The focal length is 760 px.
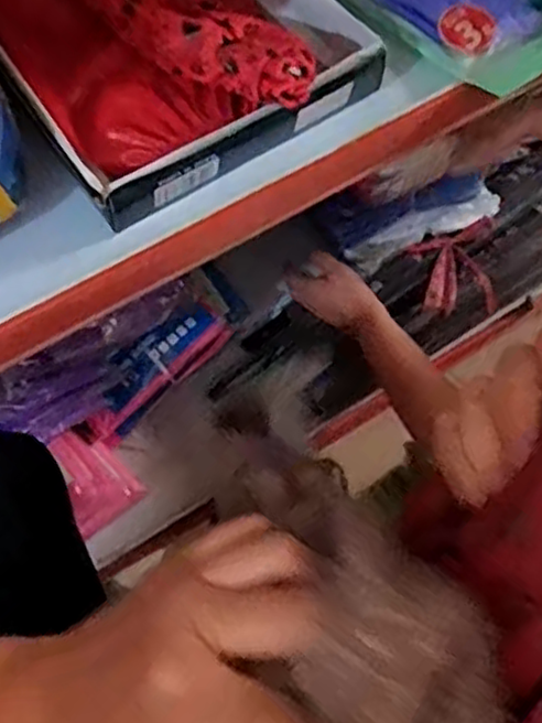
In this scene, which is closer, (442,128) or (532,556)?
(532,556)

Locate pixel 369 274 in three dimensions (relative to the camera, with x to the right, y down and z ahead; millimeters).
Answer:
(138, -123, 1085)

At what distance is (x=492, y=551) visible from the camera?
25.7 centimetres

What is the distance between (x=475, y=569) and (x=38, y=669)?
0.157 metres

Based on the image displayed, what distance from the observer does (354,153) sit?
1.884 feet

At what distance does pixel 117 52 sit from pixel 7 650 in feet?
1.507

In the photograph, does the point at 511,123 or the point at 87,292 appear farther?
the point at 511,123

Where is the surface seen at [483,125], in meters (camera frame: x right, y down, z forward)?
(0.236, -0.265, 0.857)

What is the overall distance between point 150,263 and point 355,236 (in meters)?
0.506

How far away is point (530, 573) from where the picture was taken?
251 mm

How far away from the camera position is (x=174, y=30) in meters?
0.566

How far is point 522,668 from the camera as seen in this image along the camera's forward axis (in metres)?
0.247

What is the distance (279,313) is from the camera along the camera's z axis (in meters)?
1.048

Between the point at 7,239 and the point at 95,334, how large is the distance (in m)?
0.291

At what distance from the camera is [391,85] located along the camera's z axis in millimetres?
610

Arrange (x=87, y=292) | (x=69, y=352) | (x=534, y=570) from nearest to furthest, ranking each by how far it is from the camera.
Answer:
(x=534, y=570)
(x=87, y=292)
(x=69, y=352)

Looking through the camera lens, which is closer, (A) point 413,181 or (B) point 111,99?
(B) point 111,99

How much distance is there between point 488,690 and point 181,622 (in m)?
0.097

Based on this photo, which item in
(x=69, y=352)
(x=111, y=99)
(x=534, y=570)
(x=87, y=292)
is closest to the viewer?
(x=534, y=570)

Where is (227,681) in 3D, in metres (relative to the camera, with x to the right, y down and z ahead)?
(-0.014, 0.100, 0.244)

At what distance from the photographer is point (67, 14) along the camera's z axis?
0.598m

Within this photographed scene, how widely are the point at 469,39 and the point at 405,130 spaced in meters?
0.100

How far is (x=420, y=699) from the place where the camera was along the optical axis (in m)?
0.227
